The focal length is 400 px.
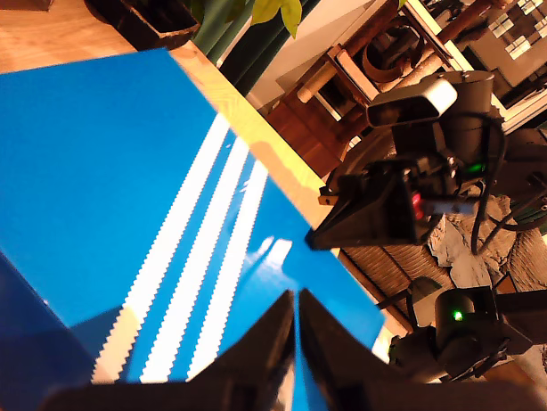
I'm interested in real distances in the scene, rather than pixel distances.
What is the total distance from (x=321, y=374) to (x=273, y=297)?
19.5 centimetres

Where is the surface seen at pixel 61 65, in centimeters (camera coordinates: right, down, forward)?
(-13.9, -9.2, 27.3)

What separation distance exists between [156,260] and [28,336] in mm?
70

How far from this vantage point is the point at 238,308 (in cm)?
25.5

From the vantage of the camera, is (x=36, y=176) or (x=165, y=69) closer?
(x=36, y=176)

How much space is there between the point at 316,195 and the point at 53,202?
48.9 centimetres

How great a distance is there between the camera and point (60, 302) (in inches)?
7.42

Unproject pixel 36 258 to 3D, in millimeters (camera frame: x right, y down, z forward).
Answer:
(-110, 25, 192)

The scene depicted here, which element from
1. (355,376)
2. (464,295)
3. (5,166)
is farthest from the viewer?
(464,295)

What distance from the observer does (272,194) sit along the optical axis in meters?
0.354

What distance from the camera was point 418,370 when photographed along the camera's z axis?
0.506 m

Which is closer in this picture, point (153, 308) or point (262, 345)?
point (262, 345)

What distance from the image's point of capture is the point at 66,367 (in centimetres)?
19.5

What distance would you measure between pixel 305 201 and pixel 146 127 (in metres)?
0.366

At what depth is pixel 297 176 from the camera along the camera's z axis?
0.660 meters

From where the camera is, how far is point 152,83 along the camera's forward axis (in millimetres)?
328

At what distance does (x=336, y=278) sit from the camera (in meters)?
0.344

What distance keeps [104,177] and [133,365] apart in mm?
110

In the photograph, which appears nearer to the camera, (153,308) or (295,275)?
(153,308)

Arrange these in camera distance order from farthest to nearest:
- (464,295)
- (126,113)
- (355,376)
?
(464,295) → (126,113) → (355,376)

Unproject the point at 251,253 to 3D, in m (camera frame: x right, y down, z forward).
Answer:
(-0.016, 0.035, 0.291)

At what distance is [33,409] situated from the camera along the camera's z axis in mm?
225

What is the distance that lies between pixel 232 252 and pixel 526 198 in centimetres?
27.8
